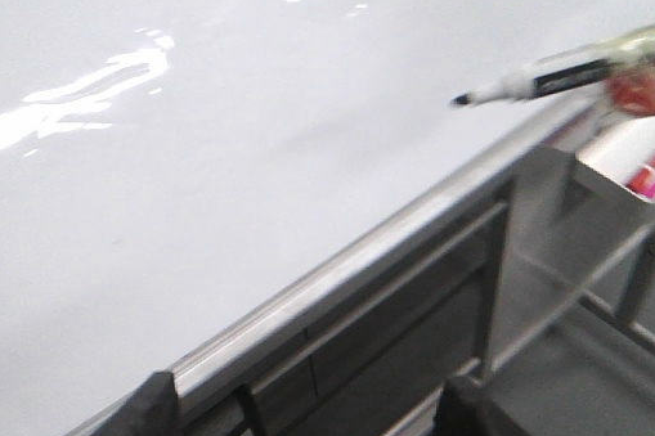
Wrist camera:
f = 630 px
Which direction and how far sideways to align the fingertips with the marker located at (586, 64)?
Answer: Around 10.7 cm to the right.
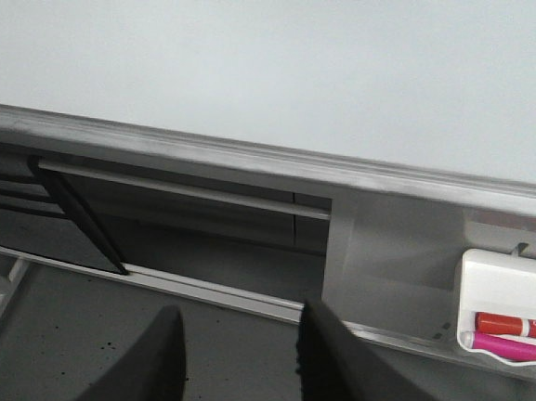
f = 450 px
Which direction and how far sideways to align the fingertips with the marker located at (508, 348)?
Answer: Around 20.4 cm to the right.
